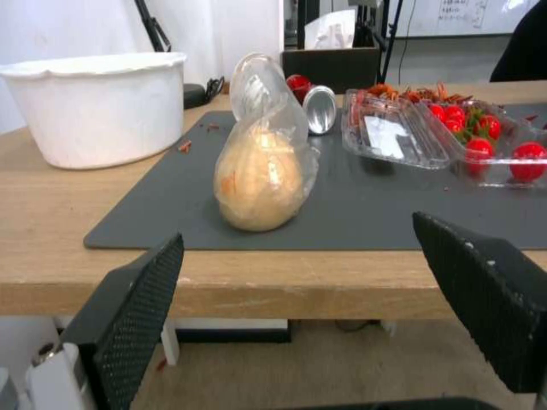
- point (418, 70) depth estimate: 2.629m
- distance from camera to point (113, 107): 0.325m
- point (264, 296) depth estimate: 0.183m
- true distance point (418, 70) to point (113, 107): 2.929m
- 3D distance between point (523, 131) and point (416, 187): 0.147m
- viewer distance to point (474, 330): 0.085m
